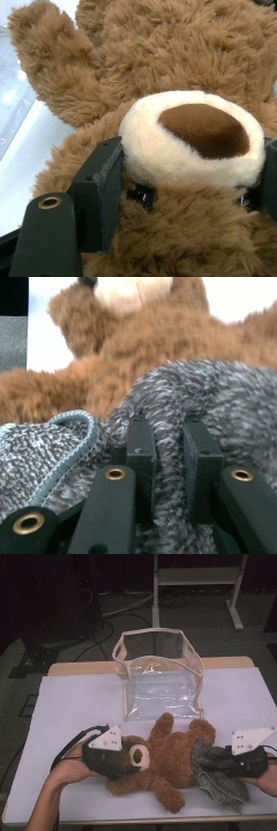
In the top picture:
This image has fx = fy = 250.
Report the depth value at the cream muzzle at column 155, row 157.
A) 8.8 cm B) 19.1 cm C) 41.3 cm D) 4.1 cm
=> A
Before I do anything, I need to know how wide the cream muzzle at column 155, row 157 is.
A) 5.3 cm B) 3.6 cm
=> A
